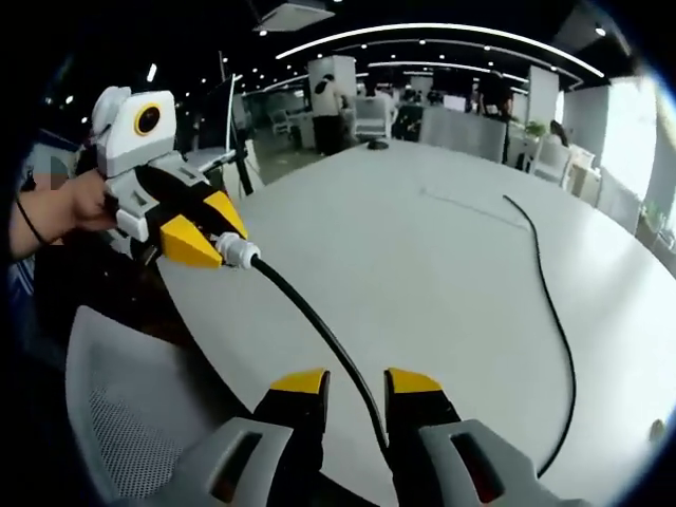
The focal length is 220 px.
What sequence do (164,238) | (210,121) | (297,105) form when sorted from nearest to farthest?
(164,238) < (210,121) < (297,105)

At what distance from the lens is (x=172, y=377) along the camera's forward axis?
209mm

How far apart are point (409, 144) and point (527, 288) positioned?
97.5 cm

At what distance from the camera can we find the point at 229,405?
0.709 ft

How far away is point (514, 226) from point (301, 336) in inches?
19.98

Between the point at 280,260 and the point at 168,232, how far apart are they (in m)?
0.270

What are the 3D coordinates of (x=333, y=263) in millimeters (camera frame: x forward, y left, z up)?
(365, 24, -1)

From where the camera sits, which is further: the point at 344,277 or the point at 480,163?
the point at 480,163

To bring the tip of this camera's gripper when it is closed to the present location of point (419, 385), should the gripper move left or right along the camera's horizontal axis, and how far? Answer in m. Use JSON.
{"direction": "right", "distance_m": 0.025}

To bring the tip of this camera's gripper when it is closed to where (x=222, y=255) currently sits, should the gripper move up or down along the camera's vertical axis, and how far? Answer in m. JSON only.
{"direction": "up", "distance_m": 0.067}

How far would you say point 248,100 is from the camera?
11.877 ft

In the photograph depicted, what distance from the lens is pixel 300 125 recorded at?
3621mm

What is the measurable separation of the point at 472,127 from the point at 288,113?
4300mm

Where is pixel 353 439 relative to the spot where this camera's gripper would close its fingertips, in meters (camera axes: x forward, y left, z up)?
(0.044, -0.001, -0.113)

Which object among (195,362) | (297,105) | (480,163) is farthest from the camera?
(297,105)

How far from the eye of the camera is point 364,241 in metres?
0.403

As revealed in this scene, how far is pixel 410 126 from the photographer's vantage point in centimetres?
233.3

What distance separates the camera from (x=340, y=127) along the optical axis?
3.130 m

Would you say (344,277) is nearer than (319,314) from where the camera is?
No

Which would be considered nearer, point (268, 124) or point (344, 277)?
point (344, 277)

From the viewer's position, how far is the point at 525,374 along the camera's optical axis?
0.185 meters

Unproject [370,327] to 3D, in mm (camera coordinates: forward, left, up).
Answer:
(270, -28, -81)

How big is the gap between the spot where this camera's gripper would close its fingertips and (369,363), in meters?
0.122

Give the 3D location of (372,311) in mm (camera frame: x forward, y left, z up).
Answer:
(289, -32, -64)

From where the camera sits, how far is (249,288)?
13.14 inches

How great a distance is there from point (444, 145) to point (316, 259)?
994 millimetres

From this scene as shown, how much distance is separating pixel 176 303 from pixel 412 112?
294.5 centimetres
